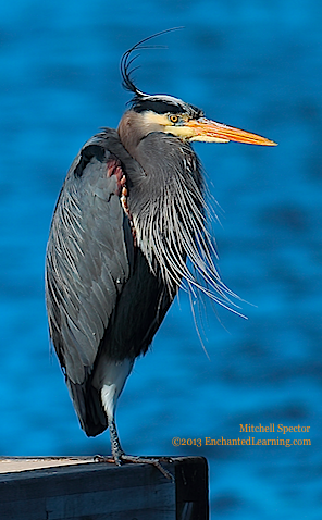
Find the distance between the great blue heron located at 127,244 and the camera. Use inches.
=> 77.2 inches
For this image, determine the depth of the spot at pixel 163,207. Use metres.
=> 1.976 metres
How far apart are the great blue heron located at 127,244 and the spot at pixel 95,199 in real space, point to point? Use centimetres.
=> 8.8 centimetres
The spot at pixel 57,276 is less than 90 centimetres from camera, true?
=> nope
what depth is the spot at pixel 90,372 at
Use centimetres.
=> 201.0 centimetres
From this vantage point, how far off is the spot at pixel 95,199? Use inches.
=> 77.5 inches
